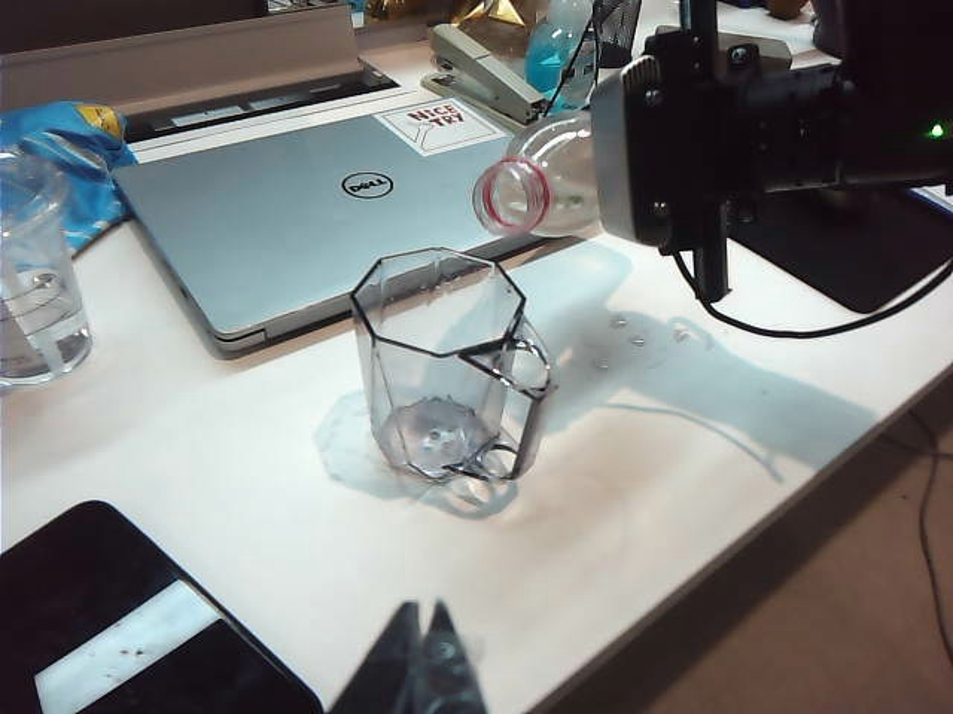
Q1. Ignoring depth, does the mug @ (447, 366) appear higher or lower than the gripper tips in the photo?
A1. Higher.

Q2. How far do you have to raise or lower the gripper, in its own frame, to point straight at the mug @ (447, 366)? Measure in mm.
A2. Down 65 mm.

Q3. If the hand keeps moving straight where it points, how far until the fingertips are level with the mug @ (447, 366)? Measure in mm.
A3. 190 mm.

